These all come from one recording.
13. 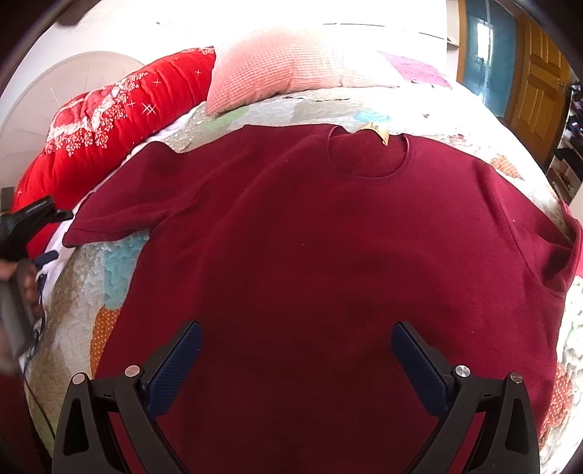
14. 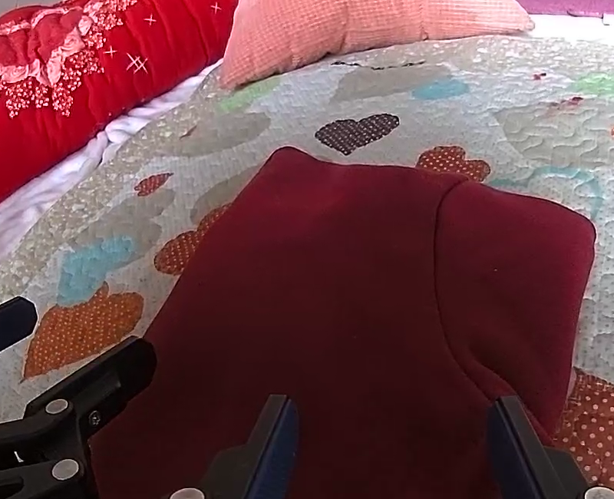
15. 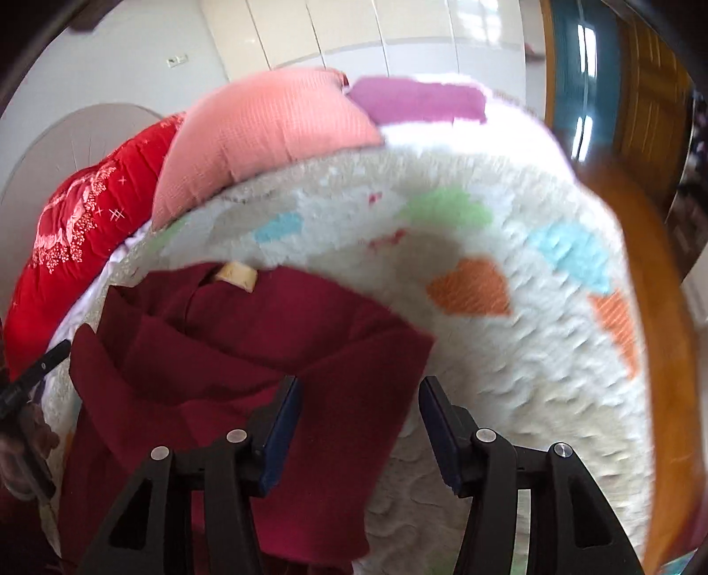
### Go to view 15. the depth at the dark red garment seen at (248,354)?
approx. 7.4 inches

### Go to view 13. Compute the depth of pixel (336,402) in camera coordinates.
approx. 3.9 inches

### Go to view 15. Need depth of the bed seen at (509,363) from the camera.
approx. 5.7 inches

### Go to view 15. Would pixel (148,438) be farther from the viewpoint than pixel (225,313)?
no

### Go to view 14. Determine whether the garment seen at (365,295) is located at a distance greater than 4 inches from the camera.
yes

